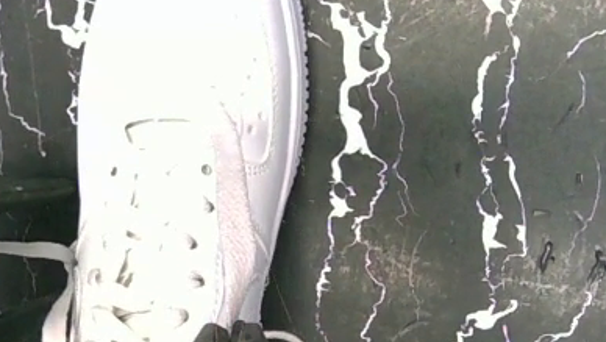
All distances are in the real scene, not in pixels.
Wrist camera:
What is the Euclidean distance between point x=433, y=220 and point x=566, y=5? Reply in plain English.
Straight line: 9.8cm.

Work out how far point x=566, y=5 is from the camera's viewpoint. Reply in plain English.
It's roughly 27.5cm from the lens.

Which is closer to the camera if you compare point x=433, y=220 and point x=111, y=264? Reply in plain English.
That's point x=111, y=264.

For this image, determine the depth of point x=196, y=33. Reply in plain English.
I'd estimate 26.0cm.

